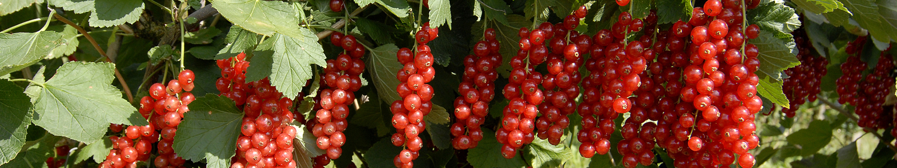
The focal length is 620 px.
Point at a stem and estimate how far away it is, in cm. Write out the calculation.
Location: (98, 51)
Opposite edges: (53, 10), (133, 102)
Apparent span = sqrt((133 - 53)^2 + (102 - 10)^2) = 122 px
Physical span: about 9.5 cm
Distance = focal length * physical span / apparent span = 620 * 9.5 / 122 = 48.3 cm
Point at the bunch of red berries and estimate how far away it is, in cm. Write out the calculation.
Location: (560, 76)
Opposite edges: (550, 142), (581, 6)
Apparent span = sqrt((581 - 550)^2 + (142 - 6)^2) = 139 px
Physical span: about 9.2 cm
Distance = focal length * physical span / apparent span = 620 * 9.2 / 139 = 41.0 cm
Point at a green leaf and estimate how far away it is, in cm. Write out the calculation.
Location: (83, 103)
Opposite edges: (36, 100), (146, 119)
Apparent span = sqrt((146 - 36)^2 + (119 - 100)^2) = 112 px
Physical span: about 7.4 cm
Distance = focal length * physical span / apparent span = 620 * 7.4 / 112 = 41.0 cm
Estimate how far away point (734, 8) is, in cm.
38.5
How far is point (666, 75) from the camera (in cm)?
41.5
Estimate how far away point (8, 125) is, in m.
0.400
